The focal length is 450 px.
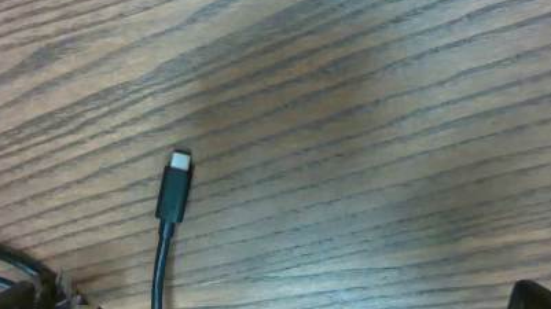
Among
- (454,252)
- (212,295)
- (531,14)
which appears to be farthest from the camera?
(212,295)

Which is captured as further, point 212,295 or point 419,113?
point 212,295

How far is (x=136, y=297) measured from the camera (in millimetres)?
213

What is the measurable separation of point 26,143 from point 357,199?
14.5 cm

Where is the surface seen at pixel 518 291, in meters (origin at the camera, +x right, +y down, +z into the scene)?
(0.050, 0.028, 0.091)

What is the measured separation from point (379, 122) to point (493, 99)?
0.146 ft

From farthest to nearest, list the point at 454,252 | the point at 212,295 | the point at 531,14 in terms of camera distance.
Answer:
the point at 212,295 > the point at 454,252 > the point at 531,14

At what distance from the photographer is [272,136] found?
0.183 m

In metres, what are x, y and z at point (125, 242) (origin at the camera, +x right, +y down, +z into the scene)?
(-0.067, 0.040, 0.205)

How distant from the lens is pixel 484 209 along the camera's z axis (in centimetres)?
18.1

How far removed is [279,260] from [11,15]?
0.496ft

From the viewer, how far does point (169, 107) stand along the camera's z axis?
18.5 centimetres

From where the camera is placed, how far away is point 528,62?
0.163 m

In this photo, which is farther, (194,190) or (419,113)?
(194,190)

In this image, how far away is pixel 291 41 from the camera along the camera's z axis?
172 millimetres

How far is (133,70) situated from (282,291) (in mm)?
115

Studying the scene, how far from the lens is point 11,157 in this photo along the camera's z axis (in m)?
0.200

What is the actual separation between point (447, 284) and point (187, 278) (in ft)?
0.379

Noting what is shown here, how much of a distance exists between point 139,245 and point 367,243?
0.102 metres

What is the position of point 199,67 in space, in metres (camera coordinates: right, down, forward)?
(-0.030, -0.035, 0.179)

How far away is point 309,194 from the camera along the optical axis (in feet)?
0.618

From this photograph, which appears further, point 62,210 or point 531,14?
point 62,210

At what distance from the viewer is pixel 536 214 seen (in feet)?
0.587
